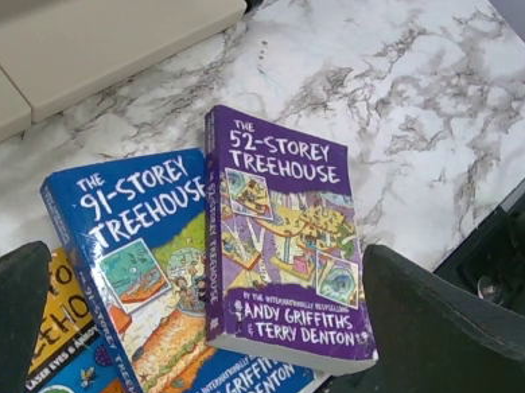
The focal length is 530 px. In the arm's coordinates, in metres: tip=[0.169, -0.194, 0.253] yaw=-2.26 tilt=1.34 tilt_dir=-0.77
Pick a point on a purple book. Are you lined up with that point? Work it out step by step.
Purple book: pixel (286, 300)
Spot straight below the gripper: (99, 361)
Offset right in the picture ≈ 0.120 m
Offset up in the picture ≈ 0.042 m
Picture right, in the arm's axes = (cos(yaw), sin(yaw)) = (cos(-2.26), sin(-2.26)) = (-0.636, -0.772)
Picture up, in the arm's axes = (-sin(yaw), cos(yaw)) = (0.772, -0.636)
Move = offset right * picture right + offset up * picture up = 0.120 * (-0.636, -0.772) + 0.042 * (0.772, -0.636) = (-0.044, -0.119) m
New position = tip + move = (0.169, -0.194) + (-0.044, -0.119) = (0.125, -0.313) m
Length of the move = sqrt((-0.044)^2 + (-0.119)^2) = 0.127 m
Lined up (within 0.02 m)? 0.127 >= 0.02, so no
